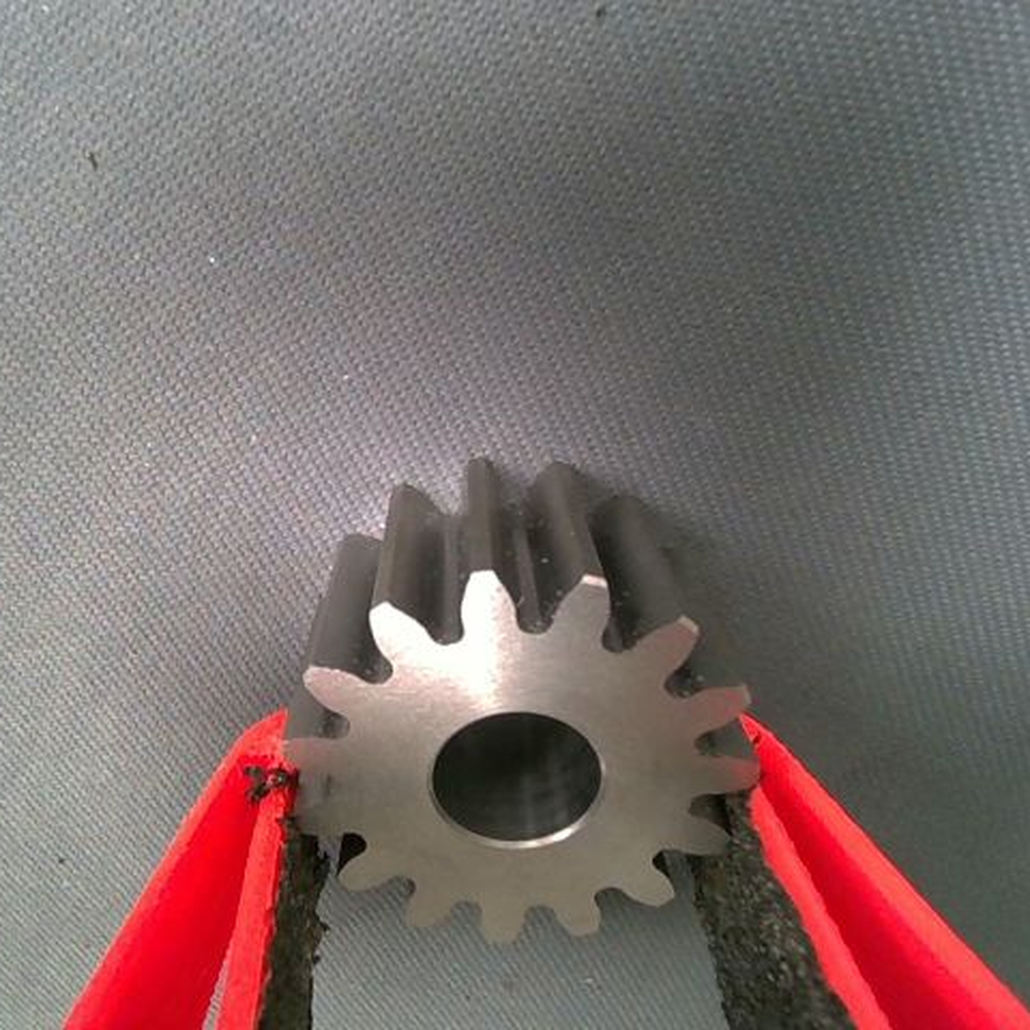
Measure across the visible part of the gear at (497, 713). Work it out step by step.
True size ≈ 3.9 cm
Edge pixels: (302, 822), (681, 612)
Size in the image = sqrt((681 - 302)^2 + (822 - 612)^2) = 433 px
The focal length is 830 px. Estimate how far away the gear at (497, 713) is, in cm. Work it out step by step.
Depth = focal length * true size / size in the image = 830 * 3.9 / 433 = 7.5 cm
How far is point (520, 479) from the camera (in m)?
0.09
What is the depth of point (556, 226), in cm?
7.6
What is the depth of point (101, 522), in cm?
9.1
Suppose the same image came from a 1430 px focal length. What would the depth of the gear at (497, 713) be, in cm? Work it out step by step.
Depth = focal length * true size / size in the image = 1430 * 3.9 / 433 = 12.9 cm
